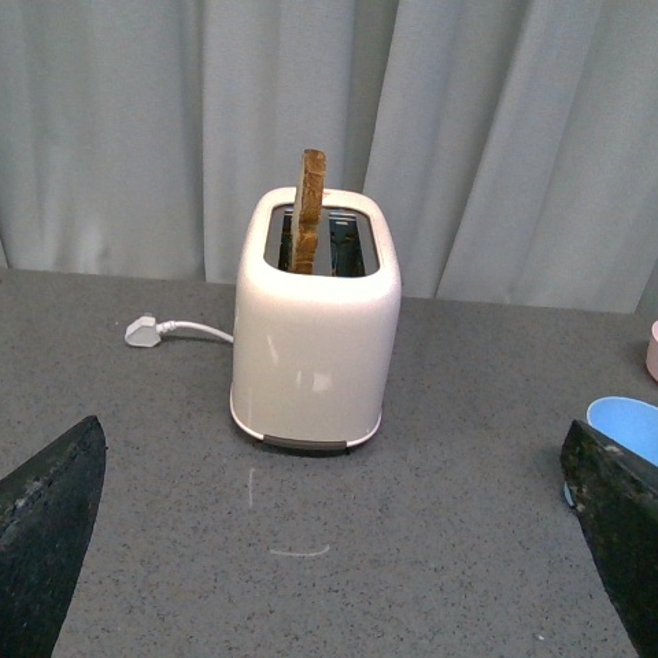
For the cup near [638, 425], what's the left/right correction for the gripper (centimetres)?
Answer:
Right: 28.1 cm
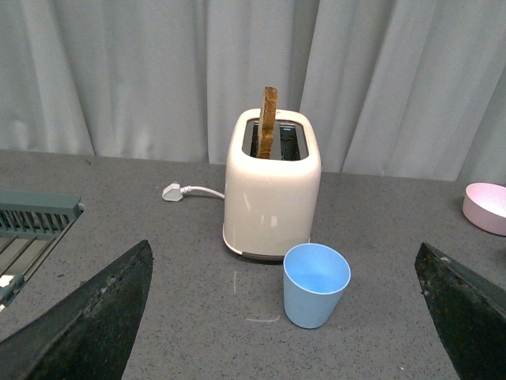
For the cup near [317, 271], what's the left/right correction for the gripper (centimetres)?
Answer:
Right: 7.6 cm
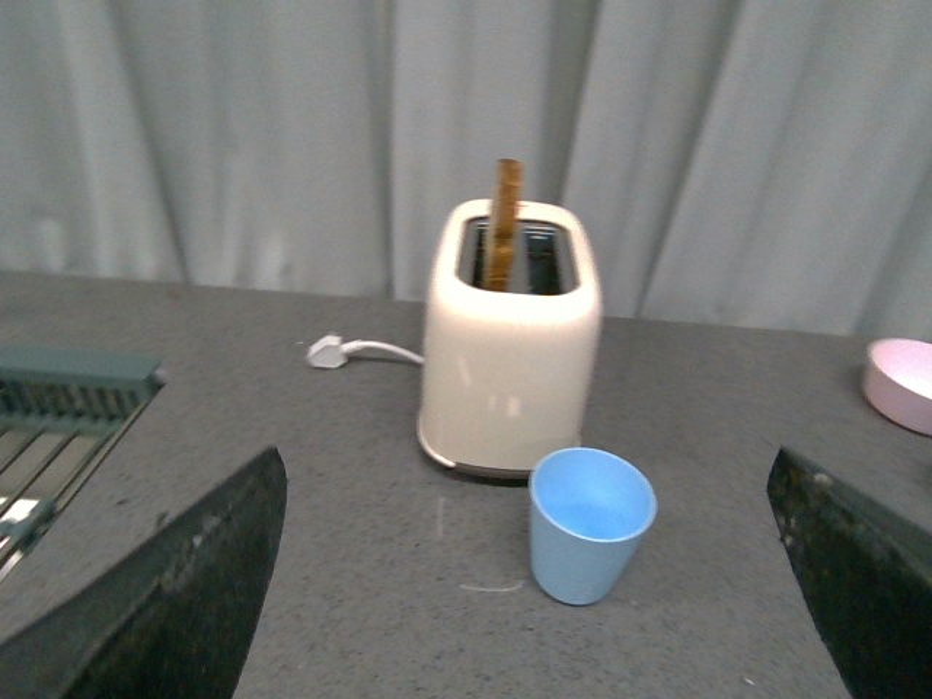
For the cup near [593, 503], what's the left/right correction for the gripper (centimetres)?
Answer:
Right: 8.3 cm
